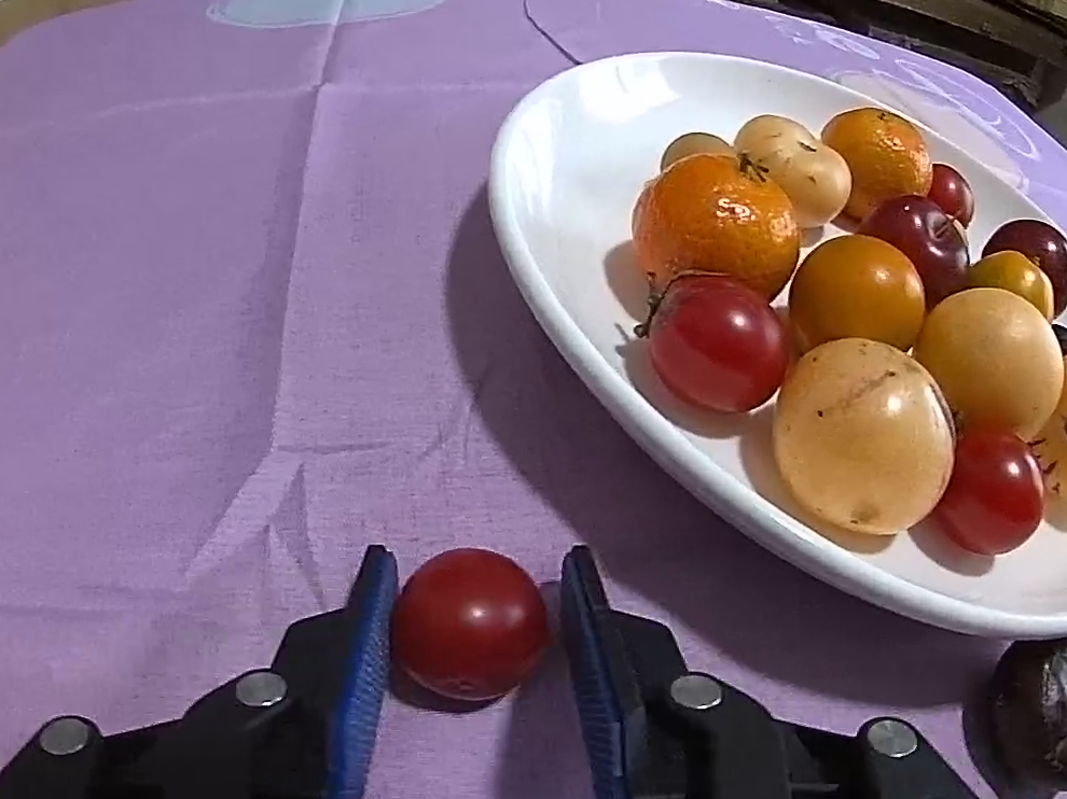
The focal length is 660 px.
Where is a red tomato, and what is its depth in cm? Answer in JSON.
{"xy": [468, 625], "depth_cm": 10.6}
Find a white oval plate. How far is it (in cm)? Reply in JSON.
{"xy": [565, 183], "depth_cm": 19.3}
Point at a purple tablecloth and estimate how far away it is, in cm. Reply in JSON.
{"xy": [100, 311], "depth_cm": 17.8}
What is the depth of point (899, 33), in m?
1.001
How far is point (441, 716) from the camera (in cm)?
11.5
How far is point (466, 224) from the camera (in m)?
0.214
